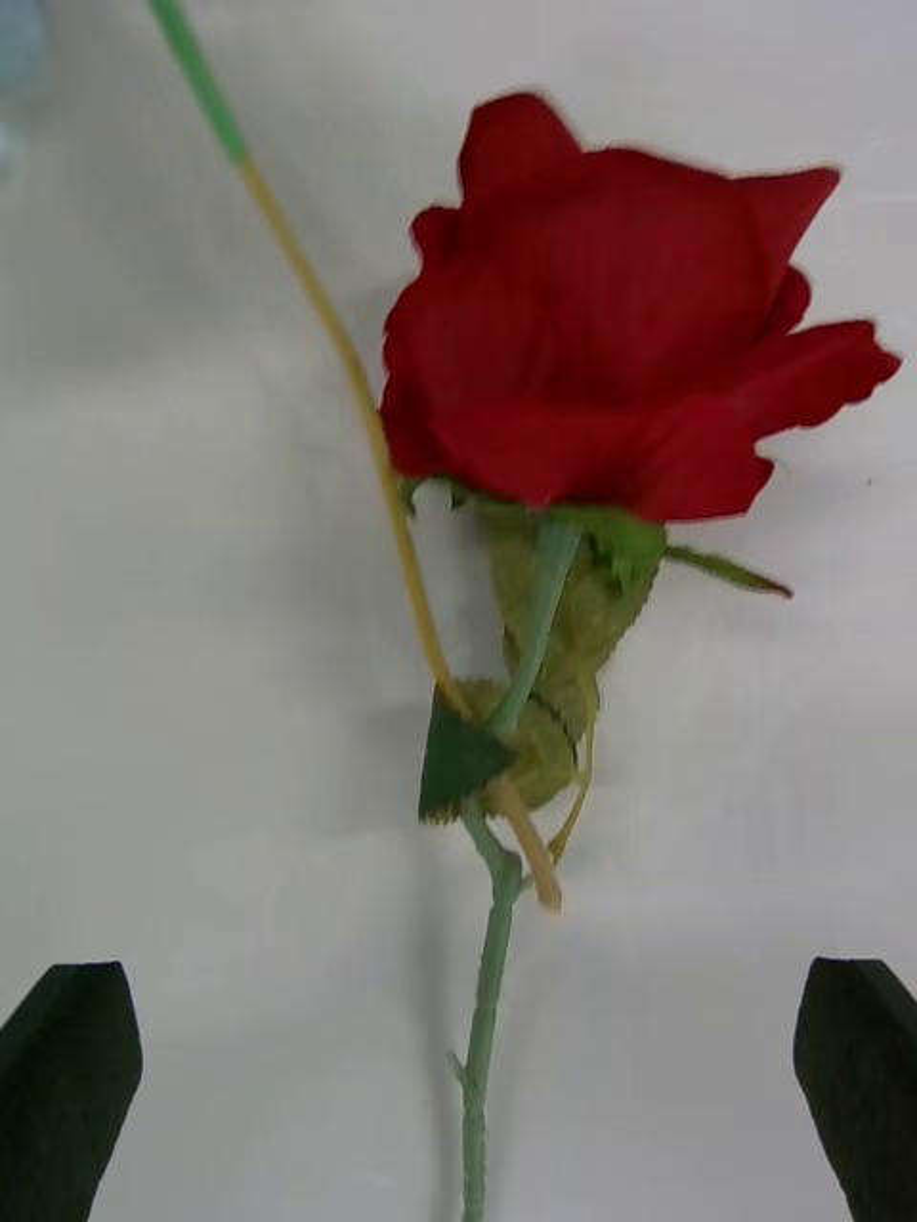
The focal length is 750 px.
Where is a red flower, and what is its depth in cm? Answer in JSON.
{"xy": [562, 319], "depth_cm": 11.1}
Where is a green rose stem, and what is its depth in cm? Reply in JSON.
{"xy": [558, 545], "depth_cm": 14.7}
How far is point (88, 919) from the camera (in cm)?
18.7
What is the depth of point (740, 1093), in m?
0.203
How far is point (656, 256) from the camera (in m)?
0.108
